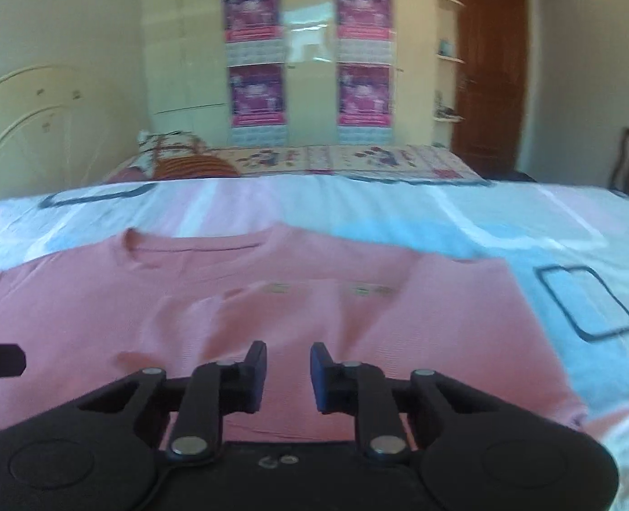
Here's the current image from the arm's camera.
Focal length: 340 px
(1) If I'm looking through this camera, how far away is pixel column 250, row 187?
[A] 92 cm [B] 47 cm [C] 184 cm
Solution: [B]
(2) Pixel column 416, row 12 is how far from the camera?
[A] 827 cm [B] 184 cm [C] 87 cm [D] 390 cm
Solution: [B]
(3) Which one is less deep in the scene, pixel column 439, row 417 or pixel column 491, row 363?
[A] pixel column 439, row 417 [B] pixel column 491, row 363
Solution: [A]
